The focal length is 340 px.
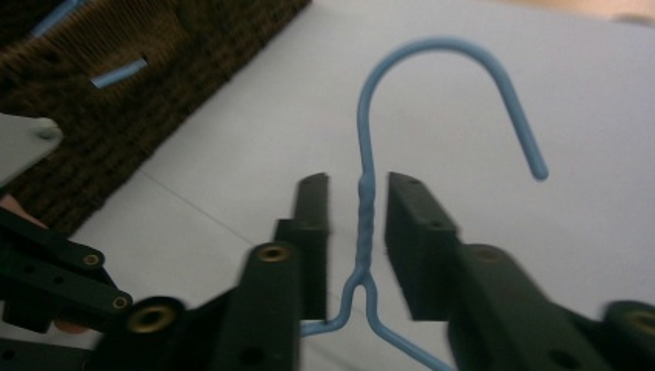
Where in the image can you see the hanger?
[365, 217]

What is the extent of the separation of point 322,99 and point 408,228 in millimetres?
218

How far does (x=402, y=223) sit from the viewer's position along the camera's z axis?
3.16 inches

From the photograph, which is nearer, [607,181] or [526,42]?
[607,181]

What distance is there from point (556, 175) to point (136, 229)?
28.6 cm

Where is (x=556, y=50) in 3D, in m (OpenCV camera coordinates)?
(0.180, -0.105, 0.261)

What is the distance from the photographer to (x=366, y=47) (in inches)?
11.90

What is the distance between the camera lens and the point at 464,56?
275mm

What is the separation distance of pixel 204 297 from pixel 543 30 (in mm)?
329

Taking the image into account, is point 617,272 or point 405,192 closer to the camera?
point 405,192

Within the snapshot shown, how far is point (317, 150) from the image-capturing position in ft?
0.82

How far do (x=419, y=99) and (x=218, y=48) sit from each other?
174 mm

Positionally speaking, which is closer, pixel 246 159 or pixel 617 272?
pixel 617 272

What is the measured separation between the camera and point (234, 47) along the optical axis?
0.30m

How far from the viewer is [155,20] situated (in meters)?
0.23

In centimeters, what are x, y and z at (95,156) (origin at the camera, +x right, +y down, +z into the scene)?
(-16.8, -2.0, 24.2)

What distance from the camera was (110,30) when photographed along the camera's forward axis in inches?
8.29

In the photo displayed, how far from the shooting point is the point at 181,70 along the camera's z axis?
268 mm
